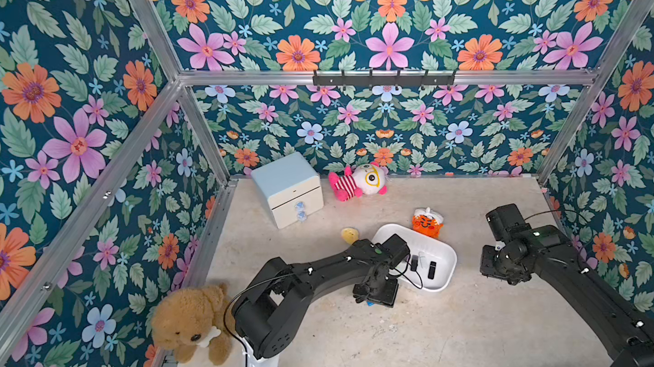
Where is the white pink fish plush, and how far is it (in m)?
(357, 181), 1.126 m
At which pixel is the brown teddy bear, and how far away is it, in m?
(185, 319), 0.700 m
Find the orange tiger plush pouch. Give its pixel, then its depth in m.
(428, 221), 1.034 m
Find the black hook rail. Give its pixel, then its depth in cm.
(343, 79), 93.8 cm
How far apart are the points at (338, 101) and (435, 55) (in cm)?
31.5
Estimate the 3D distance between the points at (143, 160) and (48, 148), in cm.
25.3
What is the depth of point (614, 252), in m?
0.92
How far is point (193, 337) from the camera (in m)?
0.71
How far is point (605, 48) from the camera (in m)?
0.90
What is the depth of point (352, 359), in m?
0.83
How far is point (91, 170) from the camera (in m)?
0.69
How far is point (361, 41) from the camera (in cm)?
89.1
